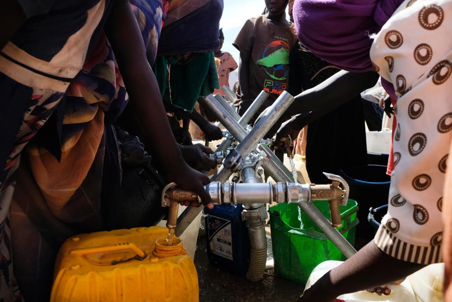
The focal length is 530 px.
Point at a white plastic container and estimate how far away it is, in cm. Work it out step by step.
Position in the image: (379, 141)
Endpoints: (366, 144), (391, 138)
Size in pixels = √((391 − 366)² + (144 − 138)²) = 26 px
True size ≈ 14.1 cm
Distance = focal length × true size ÷ size in pixels = 530 × 14.1 ÷ 26 = 287.4 cm
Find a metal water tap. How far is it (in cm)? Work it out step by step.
Position in the image: (267, 195)
Endpoints: (162, 193), (347, 195)
Size in pixels = √((347 − 162)² + (195 − 193)²) = 185 px
True size ≈ 47.2 cm
Distance = focal length × true size ÷ size in pixels = 530 × 47.2 ÷ 185 = 135.2 cm
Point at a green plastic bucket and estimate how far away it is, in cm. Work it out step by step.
Position in the image: (306, 239)
Endpoints: (273, 257), (357, 210)
Size in pixels = √((357 − 273)² + (257 − 210)²) = 96 px
True size ≈ 33.8 cm
Distance = focal length × true size ÷ size in pixels = 530 × 33.8 ÷ 96 = 186.6 cm
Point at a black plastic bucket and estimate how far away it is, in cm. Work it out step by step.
Position in the image: (367, 191)
Endpoints: (367, 238), (368, 164)
Size in pixels = √((368 − 367)² + (238 − 164)²) = 74 px
True size ≈ 30.5 cm
Distance = focal length × true size ÷ size in pixels = 530 × 30.5 ÷ 74 = 218.4 cm
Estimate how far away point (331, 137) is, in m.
2.457
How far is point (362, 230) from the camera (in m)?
2.243
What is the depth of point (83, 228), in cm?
141.3
